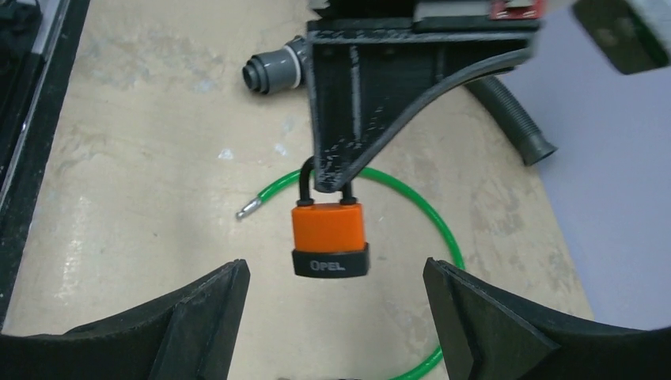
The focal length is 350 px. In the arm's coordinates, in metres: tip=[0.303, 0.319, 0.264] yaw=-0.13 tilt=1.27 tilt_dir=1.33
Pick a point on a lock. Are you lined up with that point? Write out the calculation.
Lock: pixel (329, 255)
Going straight down, the gripper lands at: (261, 315)
Gap right in the picture ≈ 0.011 m
Gap up in the picture ≈ 0.014 m
Picture right, in the arm's axes = (cos(yaw), sin(yaw)) = (cos(-0.13), sin(-0.13)) = (0.992, -0.130)
Picture up, in the arm's axes = (-sin(yaw), cos(yaw)) = (0.130, 0.992)
Move = gap right × picture right + gap up × picture up = 0.011 × (0.992, -0.130) + 0.014 × (0.130, 0.992) = (0.013, 0.012) m
Target = tip + move = (0.303, 0.319) + (0.013, 0.012) = (0.316, 0.331) m
Distance to move = √(0.013² + 0.012²) = 0.018 m
Lined up (within 0.02 m)? 0.018 < 0.02, so yes
